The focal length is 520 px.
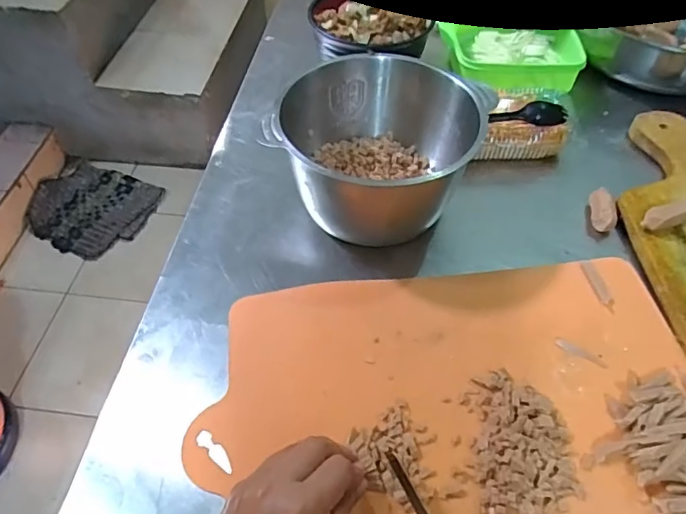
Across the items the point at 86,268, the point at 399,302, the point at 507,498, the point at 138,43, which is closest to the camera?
the point at 507,498

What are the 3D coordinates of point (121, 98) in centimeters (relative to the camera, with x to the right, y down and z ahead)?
(-61.8, -44.2, 146.1)

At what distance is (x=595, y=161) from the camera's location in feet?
1.815

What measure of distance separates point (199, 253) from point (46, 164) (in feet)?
4.363

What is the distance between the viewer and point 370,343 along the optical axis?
1.328 ft

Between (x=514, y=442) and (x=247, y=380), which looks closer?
(x=514, y=442)

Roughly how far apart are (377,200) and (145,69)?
4.212ft

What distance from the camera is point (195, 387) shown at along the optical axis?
38.8cm

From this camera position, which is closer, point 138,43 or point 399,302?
point 399,302

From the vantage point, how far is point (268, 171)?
1.764 ft

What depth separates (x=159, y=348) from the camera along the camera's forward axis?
0.407 meters

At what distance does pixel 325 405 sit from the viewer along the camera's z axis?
0.378 meters

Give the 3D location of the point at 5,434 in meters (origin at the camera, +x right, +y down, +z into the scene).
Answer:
(-0.691, 0.364, 1.074)

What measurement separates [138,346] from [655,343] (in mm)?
404

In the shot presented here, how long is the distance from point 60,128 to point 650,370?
1649mm

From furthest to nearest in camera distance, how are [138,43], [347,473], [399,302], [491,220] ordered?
[138,43] → [491,220] → [399,302] → [347,473]

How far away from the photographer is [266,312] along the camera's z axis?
1.358ft

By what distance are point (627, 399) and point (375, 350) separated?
0.603 feet

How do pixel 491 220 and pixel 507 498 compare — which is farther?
pixel 491 220

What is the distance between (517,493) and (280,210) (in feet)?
1.027

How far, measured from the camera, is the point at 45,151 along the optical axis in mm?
1537

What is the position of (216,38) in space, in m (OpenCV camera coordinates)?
(-0.380, -0.656, 1.569)

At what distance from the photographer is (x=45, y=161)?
1.536m
